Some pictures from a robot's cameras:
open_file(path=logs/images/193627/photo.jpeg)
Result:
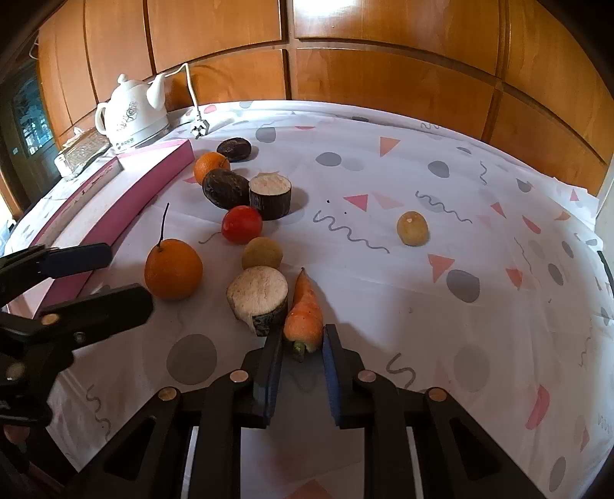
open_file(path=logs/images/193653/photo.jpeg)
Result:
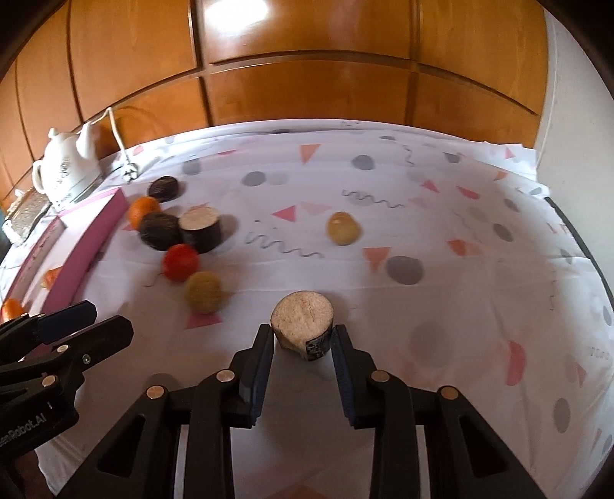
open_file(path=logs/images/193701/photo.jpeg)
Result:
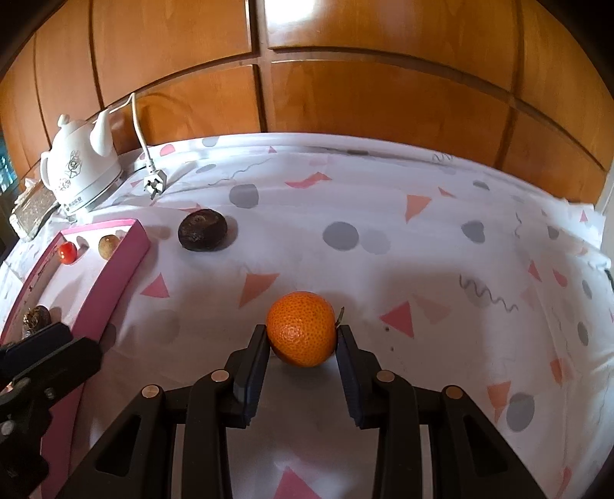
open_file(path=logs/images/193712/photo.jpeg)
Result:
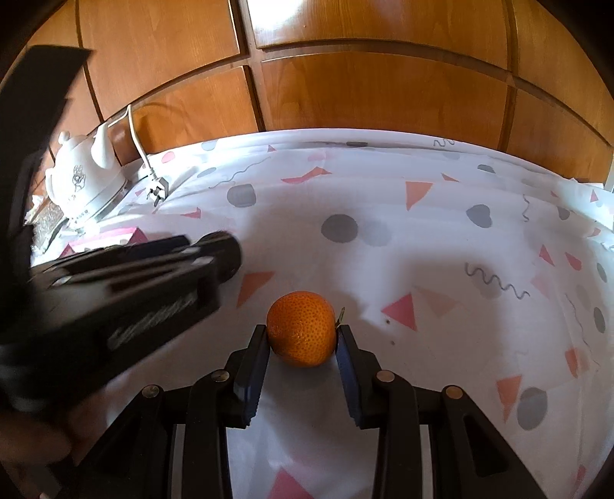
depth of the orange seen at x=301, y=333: 103 mm
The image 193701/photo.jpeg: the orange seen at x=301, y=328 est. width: 34 mm
